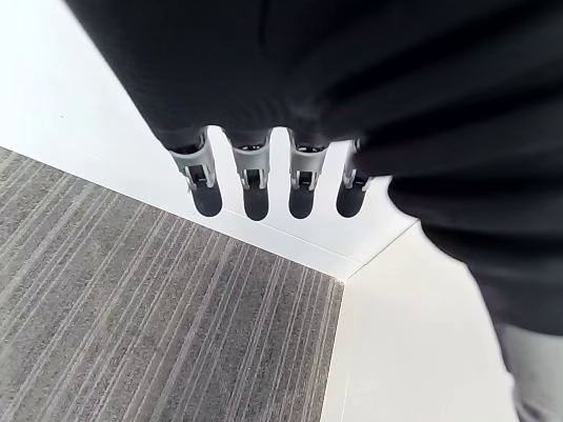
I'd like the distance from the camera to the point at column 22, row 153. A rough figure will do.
That's 25 inches.

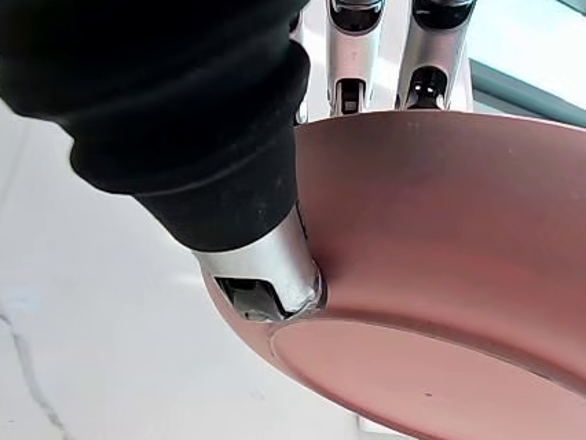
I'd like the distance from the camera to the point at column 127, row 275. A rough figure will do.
That's 19 inches.

